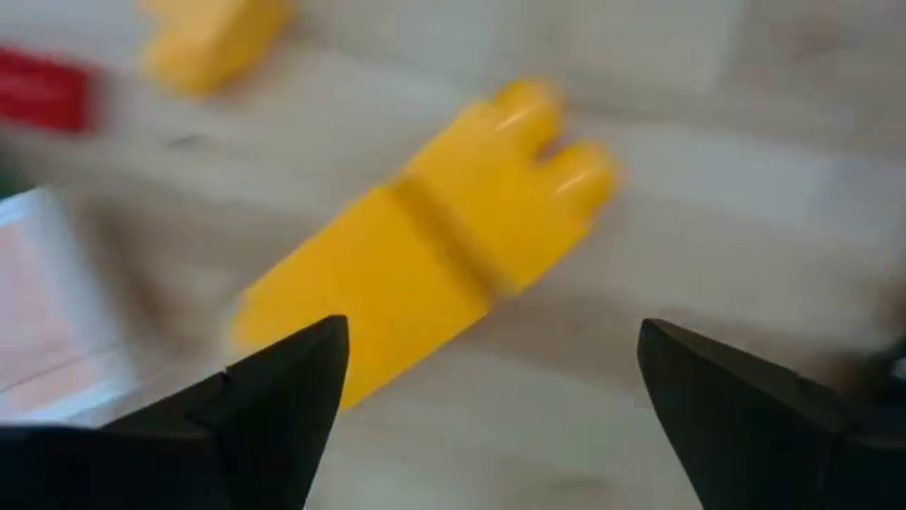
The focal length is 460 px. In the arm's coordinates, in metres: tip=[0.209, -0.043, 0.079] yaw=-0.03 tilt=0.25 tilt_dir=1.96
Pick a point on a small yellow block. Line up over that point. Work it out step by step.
Small yellow block: at (215, 36)
Spot straight below the gripper: (499, 283)
Gap right in the image ≈ -0.106 m
Gap up in the image ≈ 0.090 m
Image right, in the arm's axes = (cos(yaw), sin(yaw)) = (cos(-0.03), sin(-0.03)) = (1.000, -0.030)
Image up, in the arm's axes = (-sin(yaw), cos(yaw)) = (0.030, 1.000)
Move = gap right × image right + gap up × image up = -0.106 × (1.000, -0.030) + 0.090 × (0.030, 1.000) = (-0.103, 0.093) m
Goal = tip + move = (0.209, -0.043) + (-0.103, 0.093) = (0.106, 0.050) m
Length of the move = √((-0.103)² + 0.093²) = 0.139 m
Lined up before the move (within 0.02 m)? 0.139 ≥ 0.02, so no
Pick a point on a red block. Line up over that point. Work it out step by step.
Red block: at (46, 85)
Spot straight below the gripper: (499, 283)
Gap right in the image ≈ -0.190 m
Gap up in the image ≈ 0.076 m
Image right, in the arm's axes = (cos(yaw), sin(yaw)) = (cos(-0.03), sin(-0.03)) = (1.000, -0.030)
Image up, in the arm's axes = (-sin(yaw), cos(yaw)) = (0.030, 1.000)
Move = gap right × image right + gap up × image up = -0.190 × (1.000, -0.030) + 0.076 × (0.030, 1.000) = (-0.188, 0.082) m
Goal = tip + move = (0.209, -0.043) + (-0.188, 0.082) = (0.021, 0.039) m
Length of the move = √((-0.188)² + 0.082²) = 0.205 m
Lined up before the move (within 0.02 m)? 0.205 ≥ 0.02, so no
